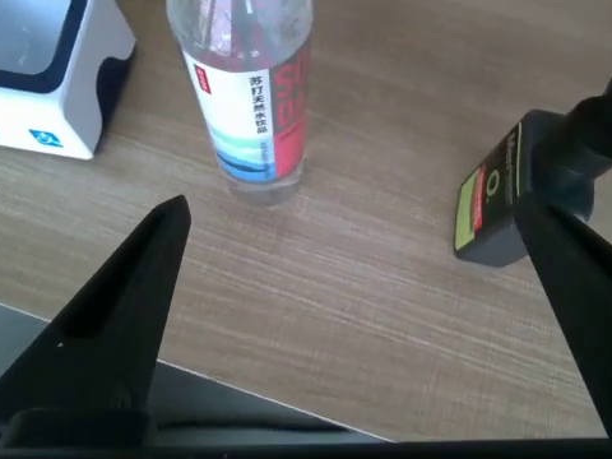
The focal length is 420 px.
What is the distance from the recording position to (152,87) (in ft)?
1.06

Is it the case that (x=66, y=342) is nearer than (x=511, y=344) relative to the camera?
Yes

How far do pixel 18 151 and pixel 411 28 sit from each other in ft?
1.08

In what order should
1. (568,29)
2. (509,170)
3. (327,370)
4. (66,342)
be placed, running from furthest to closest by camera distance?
(568,29), (327,370), (509,170), (66,342)

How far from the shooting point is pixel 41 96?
0.826 ft

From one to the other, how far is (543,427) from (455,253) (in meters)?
0.13

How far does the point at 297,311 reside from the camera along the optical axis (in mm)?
280

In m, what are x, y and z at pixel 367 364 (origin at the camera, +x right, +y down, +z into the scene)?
(0.041, 0.088, 0.272)

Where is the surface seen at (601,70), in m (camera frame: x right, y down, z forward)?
(0.262, -0.141, 0.357)

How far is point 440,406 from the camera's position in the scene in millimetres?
266

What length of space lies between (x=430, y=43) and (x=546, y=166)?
204mm

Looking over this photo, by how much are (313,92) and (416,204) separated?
0.401 ft

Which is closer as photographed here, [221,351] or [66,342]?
[66,342]

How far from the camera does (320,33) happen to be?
35.2cm

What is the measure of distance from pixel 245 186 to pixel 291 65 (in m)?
0.11

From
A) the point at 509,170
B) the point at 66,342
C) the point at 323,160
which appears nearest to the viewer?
the point at 66,342

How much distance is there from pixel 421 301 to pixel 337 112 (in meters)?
0.16

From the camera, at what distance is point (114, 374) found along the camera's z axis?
0.243 ft

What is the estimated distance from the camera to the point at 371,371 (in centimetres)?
27.0

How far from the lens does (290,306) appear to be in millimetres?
281

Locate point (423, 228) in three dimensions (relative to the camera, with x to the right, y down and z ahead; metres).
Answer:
(0.087, -0.001, 0.303)

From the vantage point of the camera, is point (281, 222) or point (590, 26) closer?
point (281, 222)

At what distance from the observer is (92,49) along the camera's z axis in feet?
0.89
